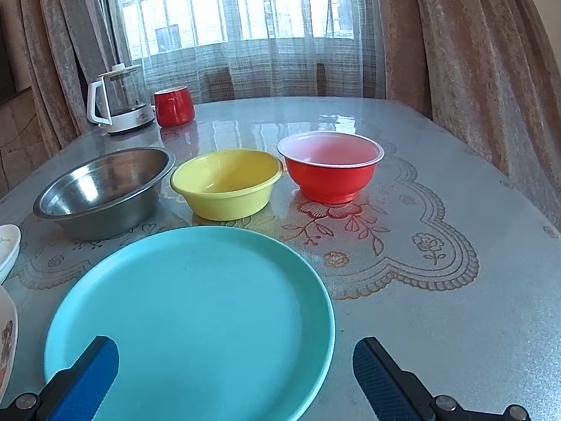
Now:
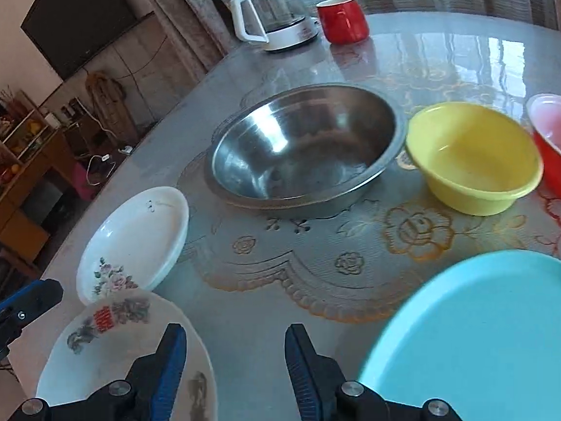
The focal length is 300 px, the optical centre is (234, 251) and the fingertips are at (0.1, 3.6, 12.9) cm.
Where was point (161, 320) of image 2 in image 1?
out of view
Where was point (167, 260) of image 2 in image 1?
[0, 267]
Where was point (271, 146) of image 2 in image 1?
[86, 197]
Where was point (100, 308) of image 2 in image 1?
out of view
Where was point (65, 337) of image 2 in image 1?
out of view
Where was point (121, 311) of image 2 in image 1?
out of view
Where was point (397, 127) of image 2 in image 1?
[166, 166]
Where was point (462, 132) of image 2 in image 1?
[228, 172]
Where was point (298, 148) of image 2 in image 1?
[105, 199]
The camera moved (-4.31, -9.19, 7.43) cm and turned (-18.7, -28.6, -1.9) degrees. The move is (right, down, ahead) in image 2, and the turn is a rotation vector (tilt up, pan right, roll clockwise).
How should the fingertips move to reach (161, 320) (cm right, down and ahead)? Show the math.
In image 1: out of view, so can't triangulate
Depth by eye ≈ 20.5 cm
Right of the camera ≈ -5.2 cm
Down from the camera ≈ 4.9 cm
From the fingertips = (right, down, depth) − fingertips = (-5.2, 4.9, 20.5) − (0.1, 3.6, 12.9) = (-5.3, 1.3, 7.6) cm
Between the fingers? no
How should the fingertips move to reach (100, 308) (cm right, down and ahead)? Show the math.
In image 1: out of view, so can't triangulate
Depth by eye ≈ 24.2 cm
Right of the camera ≈ -11.8 cm
Down from the camera ≈ 5.0 cm
From the fingertips = (right, down, depth) − fingertips = (-11.8, 5.0, 24.2) − (0.1, 3.6, 12.9) = (-11.9, 1.4, 11.3) cm
Between the fingers? no
